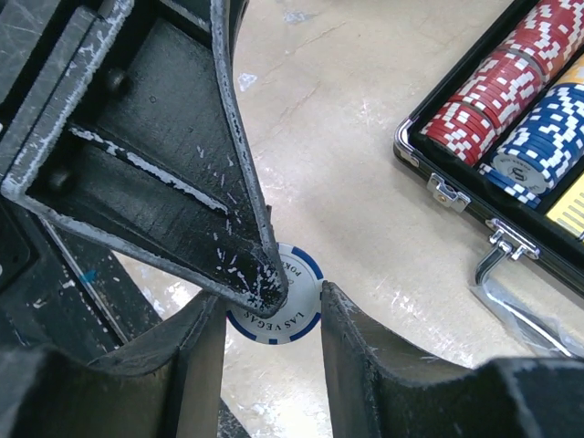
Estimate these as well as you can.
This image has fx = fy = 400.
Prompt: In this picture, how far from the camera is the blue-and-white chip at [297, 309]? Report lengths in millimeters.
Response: Around 149 mm.

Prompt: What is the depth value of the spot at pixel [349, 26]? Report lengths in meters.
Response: Around 0.327 m.

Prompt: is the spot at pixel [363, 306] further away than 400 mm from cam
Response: No.

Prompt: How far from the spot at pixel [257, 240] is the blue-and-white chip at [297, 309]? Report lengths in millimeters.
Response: Around 41 mm.

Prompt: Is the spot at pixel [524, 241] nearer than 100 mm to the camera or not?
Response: No.

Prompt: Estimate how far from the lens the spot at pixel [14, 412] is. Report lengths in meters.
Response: Around 0.031 m.

